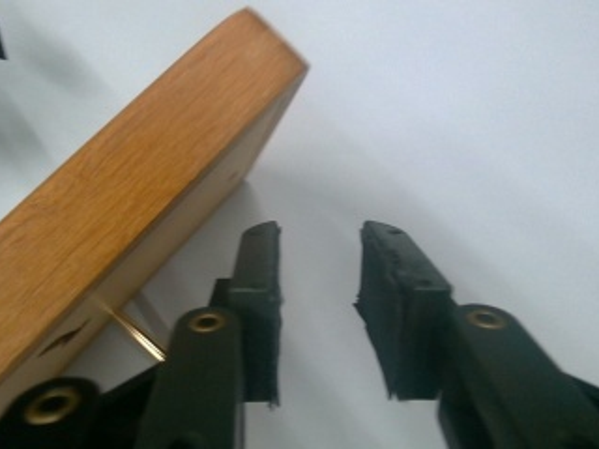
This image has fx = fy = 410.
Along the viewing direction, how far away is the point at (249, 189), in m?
0.202 m

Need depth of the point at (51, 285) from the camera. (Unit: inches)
3.0 in

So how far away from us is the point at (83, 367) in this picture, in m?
0.174 m

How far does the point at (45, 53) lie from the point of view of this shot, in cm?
24.4 cm

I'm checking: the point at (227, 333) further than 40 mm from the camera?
yep

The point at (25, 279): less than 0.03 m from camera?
nope

